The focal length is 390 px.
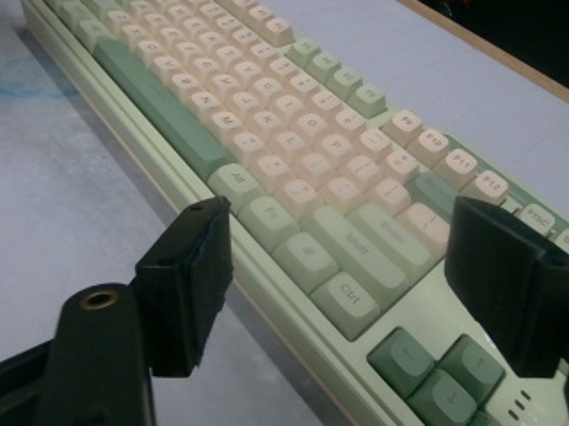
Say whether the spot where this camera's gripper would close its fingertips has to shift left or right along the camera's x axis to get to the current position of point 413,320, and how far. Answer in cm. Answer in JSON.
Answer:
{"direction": "right", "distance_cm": 3.4}

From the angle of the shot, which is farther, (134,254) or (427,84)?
(427,84)

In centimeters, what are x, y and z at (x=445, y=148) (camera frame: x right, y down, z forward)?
(8.6, -3.5, 20.1)

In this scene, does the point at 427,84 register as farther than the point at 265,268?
Yes

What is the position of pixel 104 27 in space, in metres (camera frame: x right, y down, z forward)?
(-0.106, -0.110, 0.234)

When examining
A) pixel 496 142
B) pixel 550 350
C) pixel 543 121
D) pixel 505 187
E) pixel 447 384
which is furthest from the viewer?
pixel 543 121

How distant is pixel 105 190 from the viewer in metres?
0.19

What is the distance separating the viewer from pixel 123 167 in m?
0.20

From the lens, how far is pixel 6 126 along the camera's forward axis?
20.7 centimetres

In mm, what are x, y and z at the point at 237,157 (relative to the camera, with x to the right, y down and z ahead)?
(-22, -27, 186)

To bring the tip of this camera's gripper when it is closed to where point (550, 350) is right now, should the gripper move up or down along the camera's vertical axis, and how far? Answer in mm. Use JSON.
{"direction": "down", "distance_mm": 19}

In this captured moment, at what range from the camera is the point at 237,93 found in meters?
0.22

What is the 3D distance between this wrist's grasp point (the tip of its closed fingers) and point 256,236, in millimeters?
58

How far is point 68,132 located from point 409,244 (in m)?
0.18

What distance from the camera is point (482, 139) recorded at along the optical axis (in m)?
0.29

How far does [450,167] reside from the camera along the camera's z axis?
19.3cm

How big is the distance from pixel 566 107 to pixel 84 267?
417 millimetres

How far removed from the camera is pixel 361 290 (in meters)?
0.15

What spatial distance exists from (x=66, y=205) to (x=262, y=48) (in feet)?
0.47

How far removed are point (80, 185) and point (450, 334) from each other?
0.586ft

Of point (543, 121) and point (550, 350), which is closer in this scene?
point (550, 350)

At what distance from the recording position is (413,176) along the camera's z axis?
19.2 centimetres

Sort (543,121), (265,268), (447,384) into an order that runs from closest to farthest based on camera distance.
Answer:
(447,384) < (265,268) < (543,121)

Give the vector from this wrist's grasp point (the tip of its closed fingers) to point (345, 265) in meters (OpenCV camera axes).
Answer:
(0.009, 0.013, 0.043)

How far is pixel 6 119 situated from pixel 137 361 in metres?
0.21

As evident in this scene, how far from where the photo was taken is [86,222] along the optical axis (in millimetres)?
177
